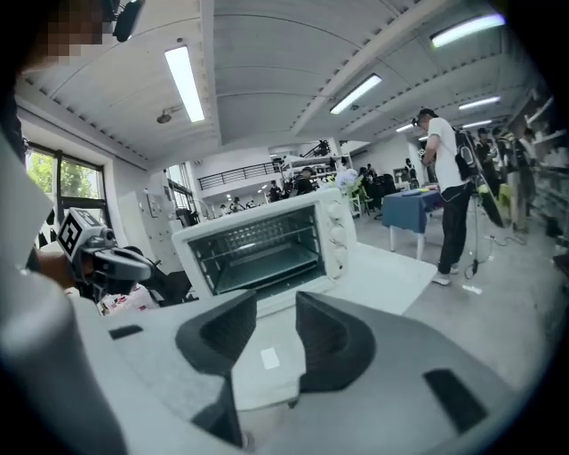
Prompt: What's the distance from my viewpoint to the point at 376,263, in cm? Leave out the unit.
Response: 38.2

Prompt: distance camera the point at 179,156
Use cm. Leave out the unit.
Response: 247.6

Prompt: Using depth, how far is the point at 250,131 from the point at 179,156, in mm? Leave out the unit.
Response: 1783

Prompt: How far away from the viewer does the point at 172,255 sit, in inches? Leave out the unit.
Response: 84.0

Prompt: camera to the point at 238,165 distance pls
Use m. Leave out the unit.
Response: 3.757

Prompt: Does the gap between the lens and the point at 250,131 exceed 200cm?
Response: yes

